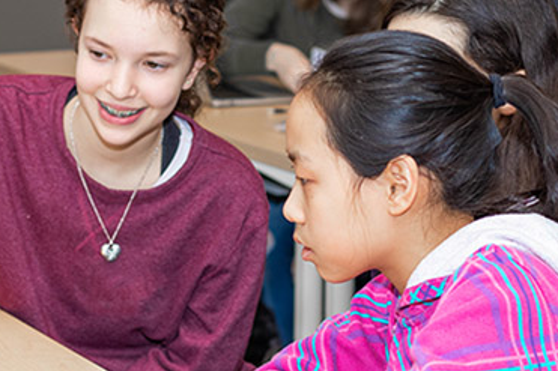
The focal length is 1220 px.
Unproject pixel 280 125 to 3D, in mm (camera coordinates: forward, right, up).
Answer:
(2651, 3, 130)

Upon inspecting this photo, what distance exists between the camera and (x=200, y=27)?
5.25 ft

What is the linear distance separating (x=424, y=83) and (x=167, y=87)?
493mm

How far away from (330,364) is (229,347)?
29cm

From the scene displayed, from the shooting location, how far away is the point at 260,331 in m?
2.74

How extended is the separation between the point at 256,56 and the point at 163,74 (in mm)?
1581

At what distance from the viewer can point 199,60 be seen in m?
1.64

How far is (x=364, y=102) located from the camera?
3.81ft

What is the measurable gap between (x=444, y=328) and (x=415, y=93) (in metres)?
0.24

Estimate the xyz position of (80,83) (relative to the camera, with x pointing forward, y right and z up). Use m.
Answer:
(1.55, -0.25, 0.13)

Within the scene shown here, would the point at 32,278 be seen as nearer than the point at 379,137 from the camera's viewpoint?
No

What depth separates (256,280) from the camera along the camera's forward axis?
5.26 feet

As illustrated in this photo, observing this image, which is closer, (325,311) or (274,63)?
(325,311)

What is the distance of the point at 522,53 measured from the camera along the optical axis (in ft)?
5.30

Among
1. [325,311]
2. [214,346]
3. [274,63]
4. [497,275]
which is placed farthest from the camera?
[274,63]

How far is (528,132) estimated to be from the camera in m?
1.27

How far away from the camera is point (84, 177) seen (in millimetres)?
1633

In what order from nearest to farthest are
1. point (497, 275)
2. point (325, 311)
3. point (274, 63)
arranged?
point (497, 275)
point (325, 311)
point (274, 63)

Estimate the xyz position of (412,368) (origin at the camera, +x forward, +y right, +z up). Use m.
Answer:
(1.03, 0.11, -0.15)

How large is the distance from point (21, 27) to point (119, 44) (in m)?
3.81

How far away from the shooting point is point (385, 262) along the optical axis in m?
1.22

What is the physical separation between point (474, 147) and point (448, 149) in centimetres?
3

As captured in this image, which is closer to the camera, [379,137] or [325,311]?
[379,137]
